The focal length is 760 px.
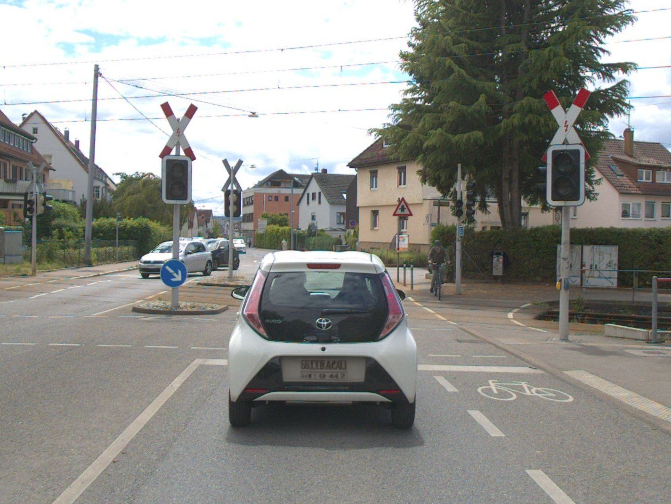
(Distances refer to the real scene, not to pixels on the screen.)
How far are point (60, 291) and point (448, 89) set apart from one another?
1370 centimetres

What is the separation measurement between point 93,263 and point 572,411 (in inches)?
1396

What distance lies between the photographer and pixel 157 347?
11297mm

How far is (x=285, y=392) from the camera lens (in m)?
6.05

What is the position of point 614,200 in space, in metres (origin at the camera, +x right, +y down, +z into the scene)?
(21.13, -3.73, 57.73)

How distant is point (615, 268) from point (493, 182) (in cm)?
527

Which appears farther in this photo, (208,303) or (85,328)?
(208,303)

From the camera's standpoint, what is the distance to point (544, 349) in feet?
39.1

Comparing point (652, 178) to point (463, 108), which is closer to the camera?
point (463, 108)

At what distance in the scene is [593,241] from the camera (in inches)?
1052

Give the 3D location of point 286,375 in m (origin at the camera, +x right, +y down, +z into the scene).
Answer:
(-0.38, 0.92, 6.02)

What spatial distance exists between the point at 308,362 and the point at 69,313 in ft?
38.9

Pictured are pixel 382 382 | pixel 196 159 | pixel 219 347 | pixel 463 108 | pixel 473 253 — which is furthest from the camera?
pixel 473 253

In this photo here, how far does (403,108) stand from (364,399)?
2184 cm

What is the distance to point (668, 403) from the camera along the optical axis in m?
7.70

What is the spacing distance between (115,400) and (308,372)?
2373 millimetres

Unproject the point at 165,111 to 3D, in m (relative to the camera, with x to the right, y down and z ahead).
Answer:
(-3.71, -2.94, 16.55)

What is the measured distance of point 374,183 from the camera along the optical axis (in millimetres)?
55834

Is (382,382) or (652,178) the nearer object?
(382,382)

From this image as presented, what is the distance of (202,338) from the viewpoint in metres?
12.5

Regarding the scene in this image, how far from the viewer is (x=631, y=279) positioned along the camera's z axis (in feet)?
85.7

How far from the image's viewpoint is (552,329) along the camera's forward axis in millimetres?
16414

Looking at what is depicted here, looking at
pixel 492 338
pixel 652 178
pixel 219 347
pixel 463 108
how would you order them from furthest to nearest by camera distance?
pixel 652 178 → pixel 463 108 → pixel 492 338 → pixel 219 347
